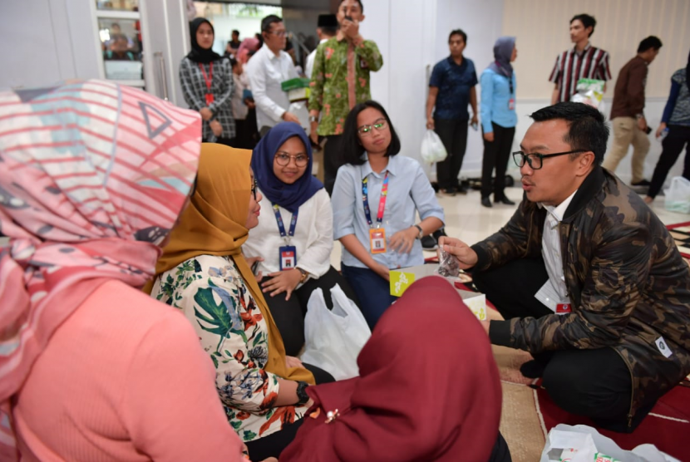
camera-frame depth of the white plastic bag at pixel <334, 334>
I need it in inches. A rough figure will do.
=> 56 inches
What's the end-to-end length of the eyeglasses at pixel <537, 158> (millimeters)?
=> 168 millimeters
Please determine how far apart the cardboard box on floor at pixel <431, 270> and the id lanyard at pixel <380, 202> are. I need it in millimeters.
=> 295 millimeters
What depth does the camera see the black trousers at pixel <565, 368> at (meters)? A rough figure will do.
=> 1.25 meters
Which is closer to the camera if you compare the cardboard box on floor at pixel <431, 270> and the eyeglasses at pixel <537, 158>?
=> The eyeglasses
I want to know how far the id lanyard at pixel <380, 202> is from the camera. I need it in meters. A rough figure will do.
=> 1.76 meters
